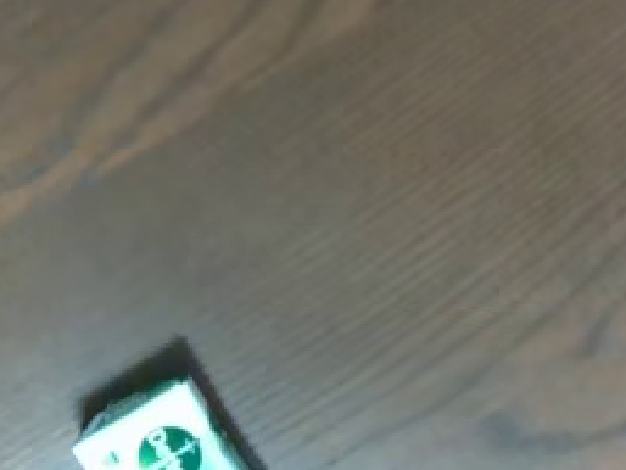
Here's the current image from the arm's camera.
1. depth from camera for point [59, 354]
13 inches
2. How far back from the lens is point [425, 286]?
14 inches
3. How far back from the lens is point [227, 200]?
14 inches
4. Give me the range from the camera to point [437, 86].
14 inches
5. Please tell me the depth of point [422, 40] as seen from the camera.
14 inches
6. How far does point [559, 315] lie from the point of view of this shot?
15 inches
